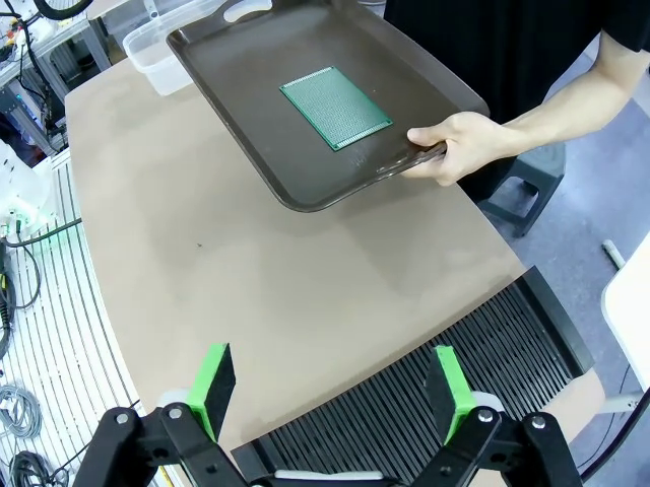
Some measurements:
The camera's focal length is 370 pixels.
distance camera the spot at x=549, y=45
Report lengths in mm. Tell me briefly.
In this image, the depth of the spot at x=549, y=45 is roughly 393 millimetres.
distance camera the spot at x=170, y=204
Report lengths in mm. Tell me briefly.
In this image, the depth of the spot at x=170, y=204 is roughly 574 millimetres.
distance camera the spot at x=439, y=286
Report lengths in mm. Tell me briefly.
In this image, the depth of the spot at x=439, y=286 is roughly 513 millimetres.
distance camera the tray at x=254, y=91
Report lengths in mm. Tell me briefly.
In this image, the depth of the tray at x=254, y=91 is roughly 437 millimetres.
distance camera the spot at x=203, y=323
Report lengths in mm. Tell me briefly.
In this image, the depth of the spot at x=203, y=323 is roughly 496 millimetres.
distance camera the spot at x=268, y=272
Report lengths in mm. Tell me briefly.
In this image, the depth of the spot at x=268, y=272 is roughly 526 millimetres.
